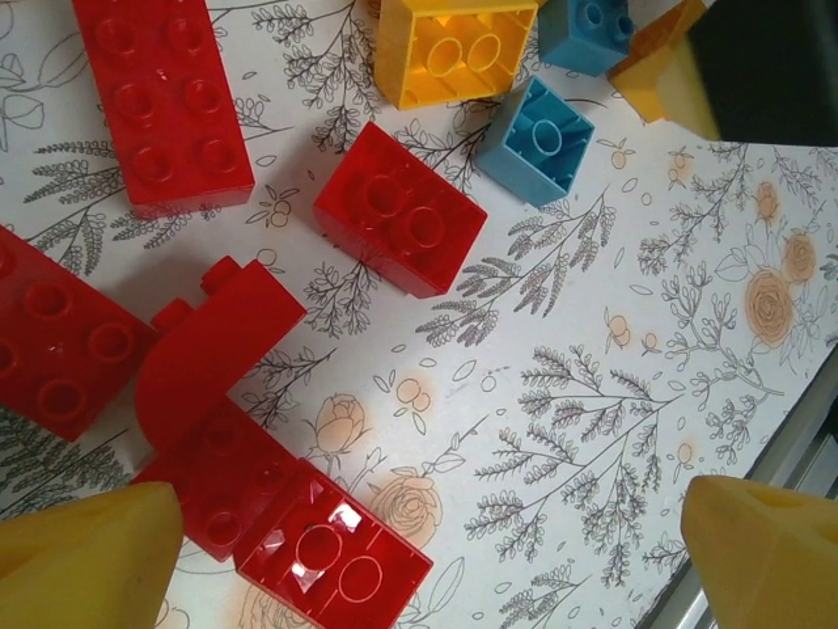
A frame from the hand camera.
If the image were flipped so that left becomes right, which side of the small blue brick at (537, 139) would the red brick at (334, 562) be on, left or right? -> Right
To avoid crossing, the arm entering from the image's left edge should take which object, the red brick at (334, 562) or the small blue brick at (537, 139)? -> The red brick
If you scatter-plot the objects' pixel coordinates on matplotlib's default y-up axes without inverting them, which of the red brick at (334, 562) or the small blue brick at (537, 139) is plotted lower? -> The small blue brick
